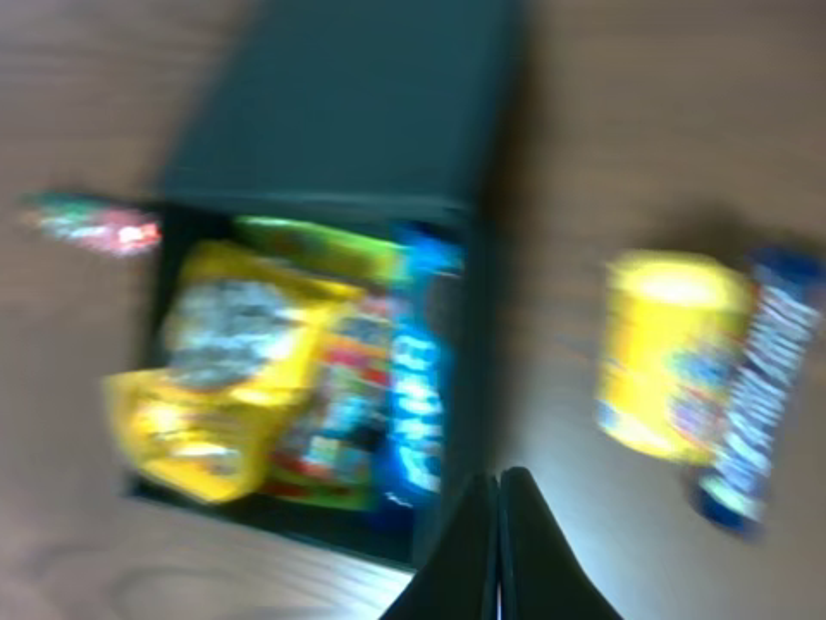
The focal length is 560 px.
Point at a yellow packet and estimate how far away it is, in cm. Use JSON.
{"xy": [252, 316], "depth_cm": 34.0}
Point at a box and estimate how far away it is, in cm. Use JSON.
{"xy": [341, 136], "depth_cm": 30.9}
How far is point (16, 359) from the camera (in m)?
0.48
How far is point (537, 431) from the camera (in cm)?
33.5
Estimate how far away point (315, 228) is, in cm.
35.2
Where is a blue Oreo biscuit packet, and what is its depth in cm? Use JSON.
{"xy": [792, 274], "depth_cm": 27.7}
